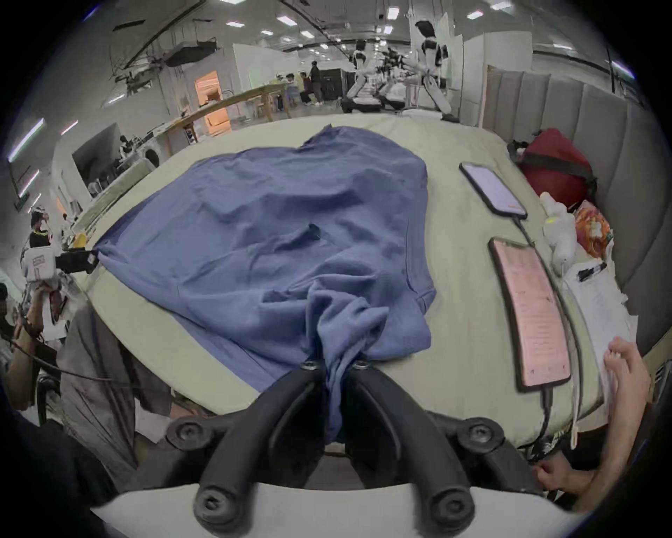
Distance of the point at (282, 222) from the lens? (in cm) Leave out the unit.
22

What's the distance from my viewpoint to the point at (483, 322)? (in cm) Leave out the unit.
13

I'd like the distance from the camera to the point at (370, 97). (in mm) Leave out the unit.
2715

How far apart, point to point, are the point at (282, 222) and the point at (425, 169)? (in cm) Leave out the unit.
22

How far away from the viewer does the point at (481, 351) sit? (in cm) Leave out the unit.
12

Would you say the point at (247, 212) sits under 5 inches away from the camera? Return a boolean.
False

